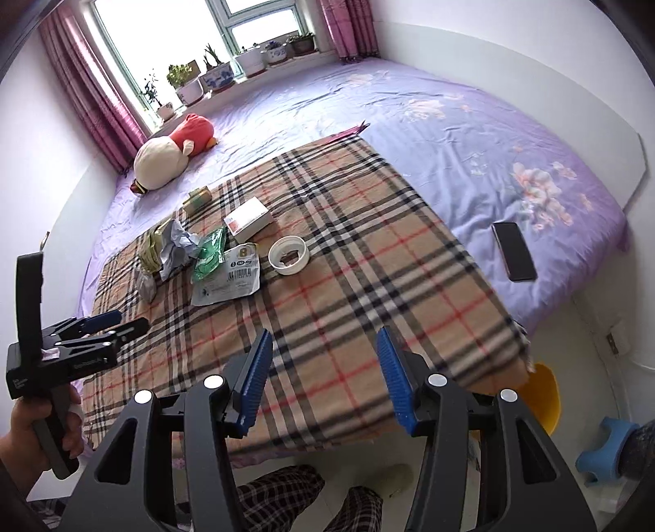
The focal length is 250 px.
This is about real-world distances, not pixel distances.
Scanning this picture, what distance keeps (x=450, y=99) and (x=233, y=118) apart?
1203 mm

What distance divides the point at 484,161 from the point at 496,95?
533mm

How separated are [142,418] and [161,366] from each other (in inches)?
8.56

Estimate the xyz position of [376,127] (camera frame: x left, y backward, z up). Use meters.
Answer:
(-0.184, -0.818, 0.527)

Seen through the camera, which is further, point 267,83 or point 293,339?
point 267,83

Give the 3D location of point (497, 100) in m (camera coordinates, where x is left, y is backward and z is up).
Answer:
(-0.737, -0.708, 0.731)

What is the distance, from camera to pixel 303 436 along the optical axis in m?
0.15

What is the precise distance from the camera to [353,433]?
0.502ft

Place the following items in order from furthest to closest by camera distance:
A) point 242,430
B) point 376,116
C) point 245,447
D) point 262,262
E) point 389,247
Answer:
1. point 376,116
2. point 262,262
3. point 389,247
4. point 245,447
5. point 242,430

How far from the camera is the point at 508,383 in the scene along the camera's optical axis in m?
0.14

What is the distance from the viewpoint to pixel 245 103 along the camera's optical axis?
52.45 inches

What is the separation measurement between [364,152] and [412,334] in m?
0.26

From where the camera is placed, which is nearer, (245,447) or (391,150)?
(245,447)

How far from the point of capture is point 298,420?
163 mm

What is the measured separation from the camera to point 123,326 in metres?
0.17

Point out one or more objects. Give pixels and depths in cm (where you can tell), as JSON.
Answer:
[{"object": "white tape ring", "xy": [287, 255]}, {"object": "plush toy", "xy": [172, 153], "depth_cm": 95.8}, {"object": "purple sheet", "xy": [471, 143], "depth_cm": 65.4}, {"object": "white printed pouch", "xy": [229, 278], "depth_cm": 23.8}, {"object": "blue stool", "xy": [602, 450]}, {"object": "yellow bin", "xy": [543, 397]}]

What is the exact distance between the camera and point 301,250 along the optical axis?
0.813 feet

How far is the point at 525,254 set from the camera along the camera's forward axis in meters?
0.42
